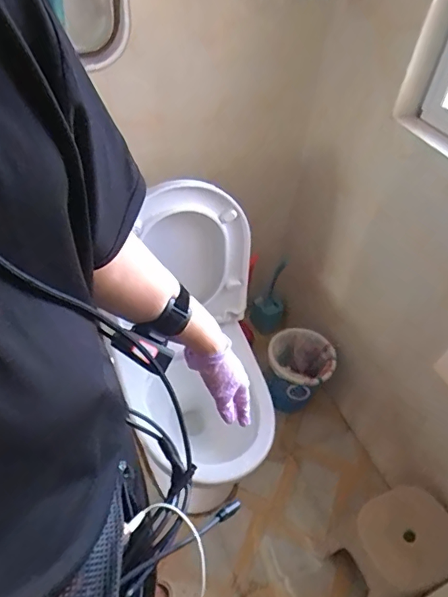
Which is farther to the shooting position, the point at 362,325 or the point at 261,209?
the point at 261,209

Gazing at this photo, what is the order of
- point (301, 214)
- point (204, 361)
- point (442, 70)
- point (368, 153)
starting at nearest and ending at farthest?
point (204, 361) < point (442, 70) < point (368, 153) < point (301, 214)

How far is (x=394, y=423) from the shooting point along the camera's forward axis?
4.136 ft

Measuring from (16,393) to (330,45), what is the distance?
4.244 feet

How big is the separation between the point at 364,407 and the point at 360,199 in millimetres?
599

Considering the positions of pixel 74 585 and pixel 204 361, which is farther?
pixel 204 361

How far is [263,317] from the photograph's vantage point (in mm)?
1754

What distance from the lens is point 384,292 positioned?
3.936ft

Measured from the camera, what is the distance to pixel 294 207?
59.17 inches

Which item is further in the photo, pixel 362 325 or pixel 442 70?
pixel 362 325

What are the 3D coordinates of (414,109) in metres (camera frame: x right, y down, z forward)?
(0.448, -0.446, 1.103)

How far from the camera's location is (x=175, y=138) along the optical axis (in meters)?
1.354

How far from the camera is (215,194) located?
104.1cm

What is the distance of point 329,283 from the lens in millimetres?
1426

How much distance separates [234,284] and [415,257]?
43.4 centimetres

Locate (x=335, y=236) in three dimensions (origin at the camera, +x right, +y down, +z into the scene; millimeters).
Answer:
(319, -178, 1339)

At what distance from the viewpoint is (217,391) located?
61.6 centimetres

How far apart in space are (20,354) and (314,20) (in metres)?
1.290

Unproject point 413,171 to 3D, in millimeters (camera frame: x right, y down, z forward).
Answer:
(426, -285, 1054)

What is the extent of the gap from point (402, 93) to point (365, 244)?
36.5cm

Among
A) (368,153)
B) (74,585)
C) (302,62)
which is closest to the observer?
(74,585)

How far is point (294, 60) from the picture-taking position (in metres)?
1.312

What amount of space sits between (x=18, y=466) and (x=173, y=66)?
3.965 feet
